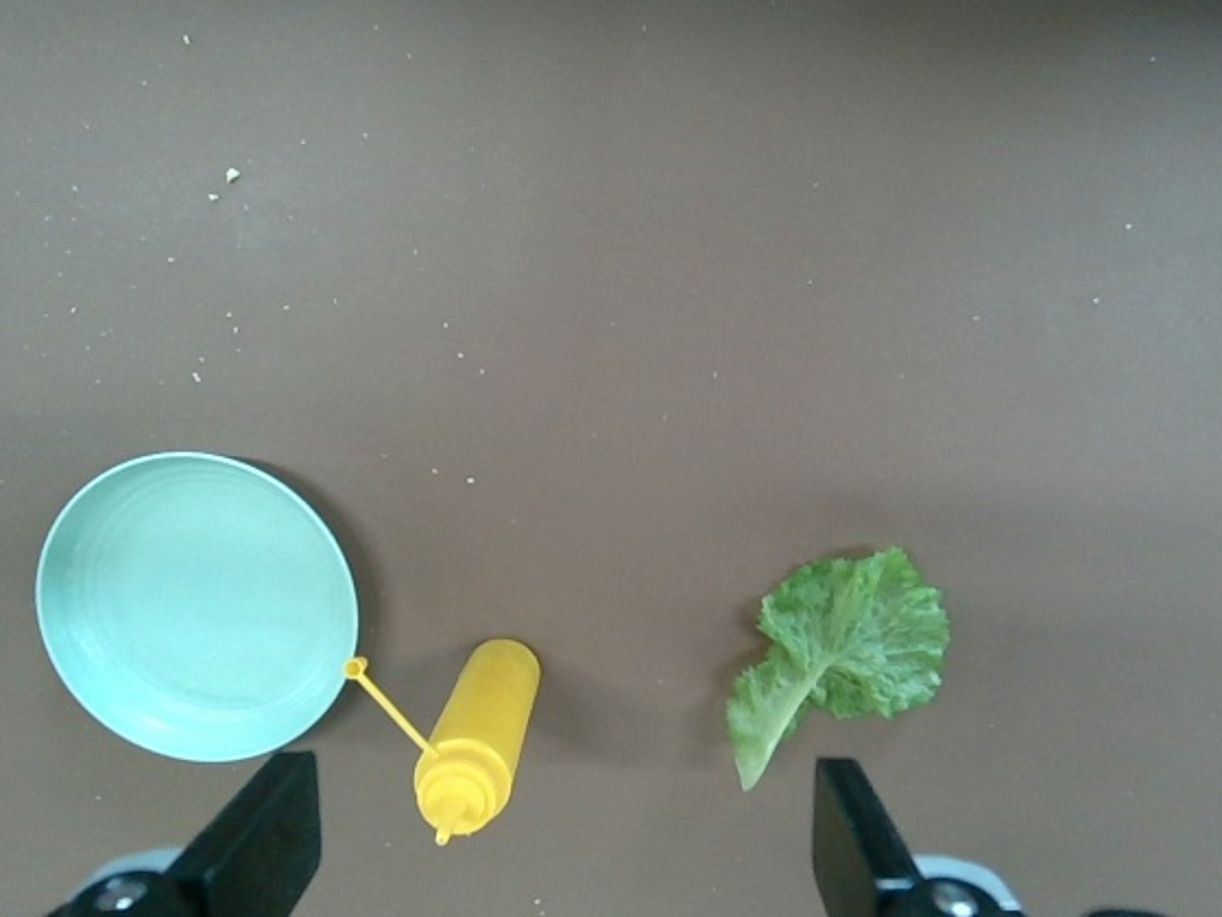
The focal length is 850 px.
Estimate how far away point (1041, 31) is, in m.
0.477
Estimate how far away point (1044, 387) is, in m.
0.510
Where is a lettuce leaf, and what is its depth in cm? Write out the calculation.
Location: (854, 627)
Edge pixels: (729, 701), (939, 597)
Span in pixels = sqrt((939 - 729)^2 + (701 - 597)^2) = 234 px
Actual span ≈ 14.5 cm
Depth = focal length * actual span / span in pixels = 850 * 14.5 / 234 = 52.7 cm
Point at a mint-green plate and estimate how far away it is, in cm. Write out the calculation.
Location: (195, 590)
Edge pixels: (80, 491), (313, 724)
Span in pixels = sqrt((313 - 80)^2 + (724 - 491)^2) = 330 px
Actual span ≈ 19.9 cm
Depth = focal length * actual span / span in pixels = 850 * 19.9 / 330 = 51.3 cm
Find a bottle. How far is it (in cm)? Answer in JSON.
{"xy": [465, 769], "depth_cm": 39.5}
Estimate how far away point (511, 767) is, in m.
0.414
